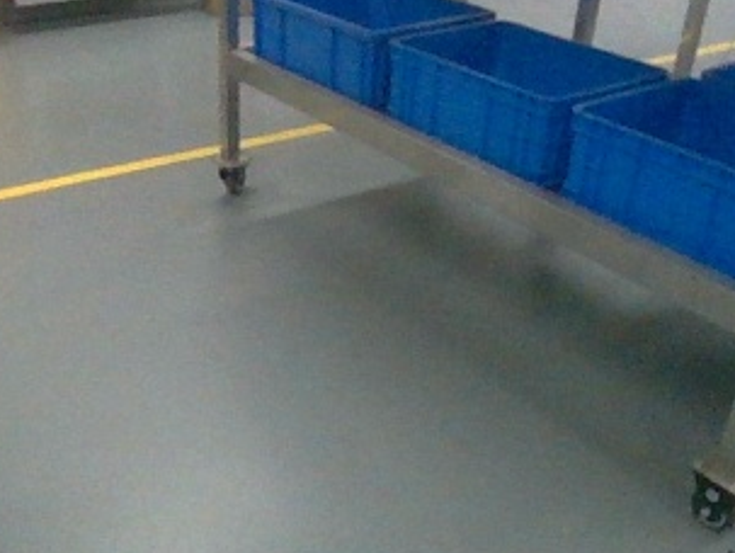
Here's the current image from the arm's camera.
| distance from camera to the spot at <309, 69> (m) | 2.20 |
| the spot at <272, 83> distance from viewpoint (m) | 2.26 |
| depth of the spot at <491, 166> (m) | 1.83 |
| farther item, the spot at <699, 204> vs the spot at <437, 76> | spot at <437, 76> |
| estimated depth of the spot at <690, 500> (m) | 1.63 |
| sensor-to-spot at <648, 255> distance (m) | 1.57 |
